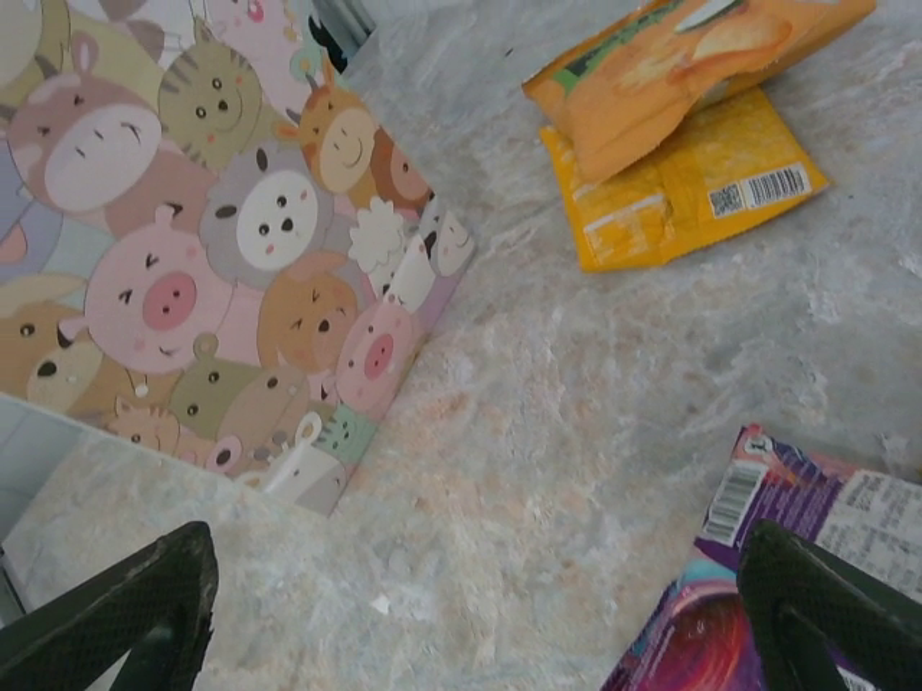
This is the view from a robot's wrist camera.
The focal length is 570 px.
Along where the gripper points, the separation between its tips and the purple packet at pixel 865,526 is 73 mm.
The horizontal offset in the image from the tool tip to the purple packet at pixel 865,526 is 131 mm right.
